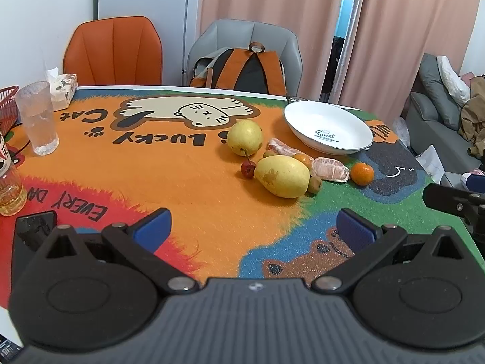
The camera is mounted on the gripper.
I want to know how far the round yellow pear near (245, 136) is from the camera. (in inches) Roughly 16.3 inches.
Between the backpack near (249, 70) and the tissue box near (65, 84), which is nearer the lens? Going with the tissue box.
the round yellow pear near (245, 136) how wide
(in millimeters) I'd put it at 65 millimeters.
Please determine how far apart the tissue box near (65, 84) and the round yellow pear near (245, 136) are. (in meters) Somewhere around 0.508 meters.
